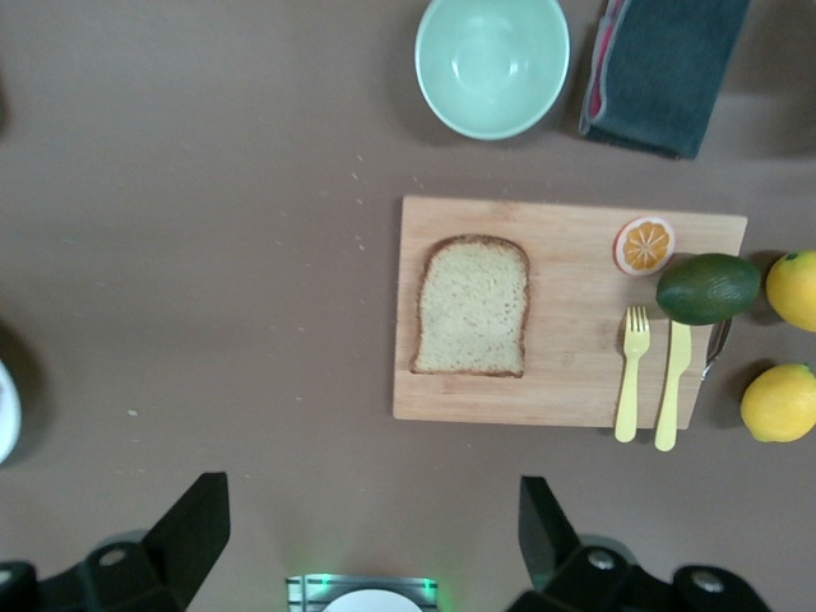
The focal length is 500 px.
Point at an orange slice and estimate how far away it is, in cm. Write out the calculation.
Position in the image: (644, 242)
Edges: (615, 246), (673, 246)
Span in pixels = 673 − 615 = 58 px
True span ≈ 5.7 cm
Distance = focal length × true span ÷ span in pixels = 500 × 5.7 ÷ 58 = 49.1 cm
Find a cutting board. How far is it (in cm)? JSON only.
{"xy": [582, 293], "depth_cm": 48.8}
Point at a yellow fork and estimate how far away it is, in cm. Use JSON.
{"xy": [635, 337], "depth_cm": 49.3}
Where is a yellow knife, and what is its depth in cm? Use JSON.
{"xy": [681, 332], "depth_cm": 49.8}
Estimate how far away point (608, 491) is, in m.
0.587
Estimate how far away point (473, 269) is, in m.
0.477
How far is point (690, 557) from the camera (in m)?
0.623
